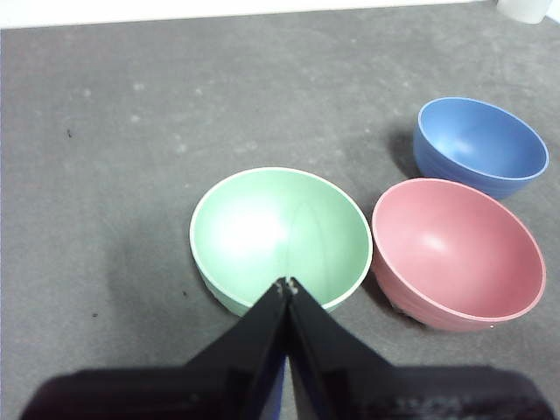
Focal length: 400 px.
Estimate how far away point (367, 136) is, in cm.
55.9
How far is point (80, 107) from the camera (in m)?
0.523
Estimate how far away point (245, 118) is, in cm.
55.1
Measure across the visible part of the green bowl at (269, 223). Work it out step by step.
True size ~ 15.0 cm
Edges: (191, 245), (370, 234)
Apparent size = sqrt((370 - 191)**2 + (245 - 234)**2) = 179 px
